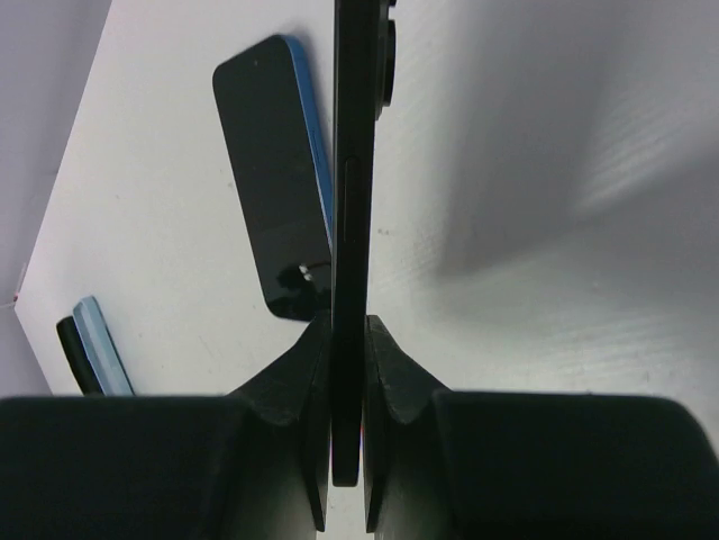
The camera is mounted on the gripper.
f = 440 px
How far does point 298,372 lie from the point of view of this shot? Report lengths in millimetres.
=> 92
How far does point 440,245 lie from the point of view of this shot? Report lengths in millimetres.
=> 185
How far does point 78,127 lie from the point of view of this shot? Report lengths in millimetres.
=> 407
How far does point 151,354 lie from the point of view of this shot? Report lengths in millimetres.
=> 439
How far does point 347,393 lie from the point of view of this shot? Report lengths in millimetres.
=> 108
How far does point 448,57 lie from the point of view of this shot? Report lengths in millimetres.
=> 161
Based on this photo, what's the distance between point 347,393 and point 298,372? Report lengths in millimetres.
=> 21
